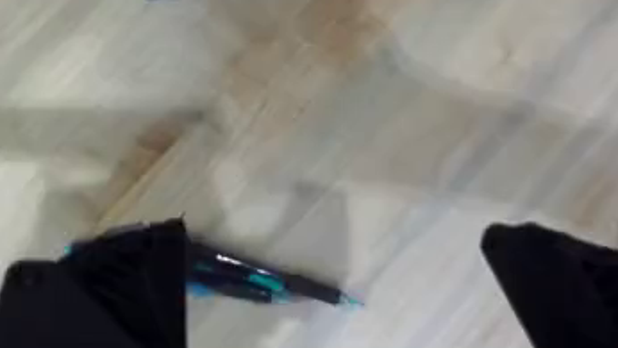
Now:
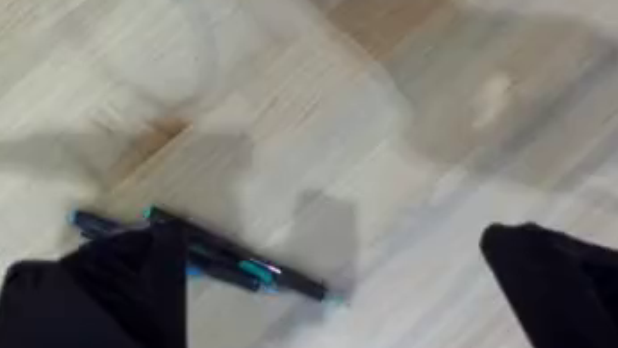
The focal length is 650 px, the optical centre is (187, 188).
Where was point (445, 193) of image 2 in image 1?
[451, 177]
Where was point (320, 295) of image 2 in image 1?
[334, 298]
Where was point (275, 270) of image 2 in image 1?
[286, 279]
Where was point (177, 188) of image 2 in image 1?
[175, 204]
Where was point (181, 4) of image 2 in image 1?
[154, 9]
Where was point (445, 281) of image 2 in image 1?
[459, 267]
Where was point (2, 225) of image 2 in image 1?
out of view
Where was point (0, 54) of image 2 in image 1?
out of view
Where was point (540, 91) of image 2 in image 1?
[536, 60]
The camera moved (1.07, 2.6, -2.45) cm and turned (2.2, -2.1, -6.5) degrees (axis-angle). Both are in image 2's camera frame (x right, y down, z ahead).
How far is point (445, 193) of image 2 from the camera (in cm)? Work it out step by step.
In image 1: (451, 177)
Lens distortion: small
Corrected for the turn = (451, 177) rotated by (-2.2, 2.1, 6.5) degrees = (478, 234)
Parallax in y = 234 - 193 = 41 px
Pixels from centre = 234 - 188 = 46 px
Depth = (focal length · move down - pixels from centre · move ahead) / parallax = (650 · 2.6 - 46 · (-2.45)) / 41 = (1690 - (-112.7)) / 41 = 1802.7 / 41 = 44.0 cm
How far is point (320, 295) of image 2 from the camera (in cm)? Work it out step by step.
In image 1: (334, 298)
Lens distortion: small
Corrected for the turn = (334, 298) rotated by (-2.2, 2.1, 6.5) degrees = (345, 343)
Parallax in y = 343 - 295 = 48 px
Pixels from centre = 343 - 188 = 155 px
Depth = (focal length · move down - pixels from centre · move ahead) / parallax = (650 · 2.6 - 155 · (-2.45)) / 48 = (1690 - (-379.75)) / 48 = 2069.75 / 48 = 43.1 cm
